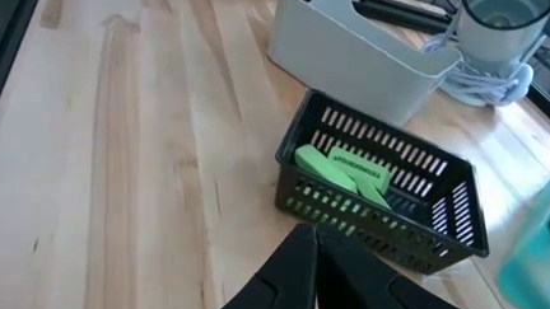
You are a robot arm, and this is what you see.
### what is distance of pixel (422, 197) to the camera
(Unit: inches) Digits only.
14.4

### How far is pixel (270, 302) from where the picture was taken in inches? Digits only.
2.6

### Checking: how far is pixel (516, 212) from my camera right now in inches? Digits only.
16.5

